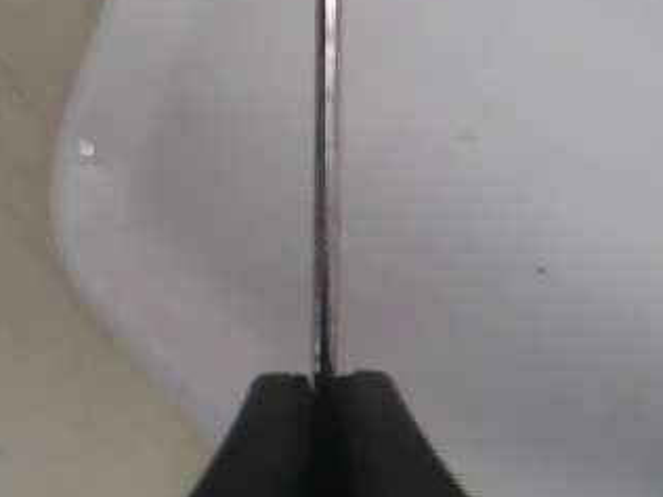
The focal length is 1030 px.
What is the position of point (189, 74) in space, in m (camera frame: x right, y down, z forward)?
(-0.029, -0.035, 0.206)

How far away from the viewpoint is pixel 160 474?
0.209 metres

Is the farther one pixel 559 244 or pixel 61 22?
pixel 61 22

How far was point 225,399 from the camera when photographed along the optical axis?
194 millimetres

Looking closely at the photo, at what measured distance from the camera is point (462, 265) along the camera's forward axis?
16.2 cm

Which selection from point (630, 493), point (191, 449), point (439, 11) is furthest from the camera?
point (191, 449)

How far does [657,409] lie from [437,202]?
4.6cm

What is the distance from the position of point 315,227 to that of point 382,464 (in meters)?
0.088

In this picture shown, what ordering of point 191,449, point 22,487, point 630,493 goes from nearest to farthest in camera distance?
point 630,493
point 191,449
point 22,487

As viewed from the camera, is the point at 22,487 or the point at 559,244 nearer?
the point at 559,244

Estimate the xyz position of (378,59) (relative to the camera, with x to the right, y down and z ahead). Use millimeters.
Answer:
(8, -32, 174)

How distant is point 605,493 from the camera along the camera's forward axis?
14.6 centimetres

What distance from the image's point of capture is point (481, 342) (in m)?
0.159

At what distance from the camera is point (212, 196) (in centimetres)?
19.9

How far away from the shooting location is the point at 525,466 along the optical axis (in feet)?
0.504

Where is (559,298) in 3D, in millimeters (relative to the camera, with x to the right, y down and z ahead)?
(33, 7, 151)

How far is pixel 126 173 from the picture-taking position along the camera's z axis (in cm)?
21.6

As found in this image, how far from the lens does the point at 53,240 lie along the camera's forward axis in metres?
0.239

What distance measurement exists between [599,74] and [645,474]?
0.181 feet

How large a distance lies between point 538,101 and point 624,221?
0.022 meters

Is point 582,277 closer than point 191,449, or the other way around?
point 582,277

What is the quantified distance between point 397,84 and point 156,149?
6.2 centimetres

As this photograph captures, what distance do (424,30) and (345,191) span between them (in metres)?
0.031
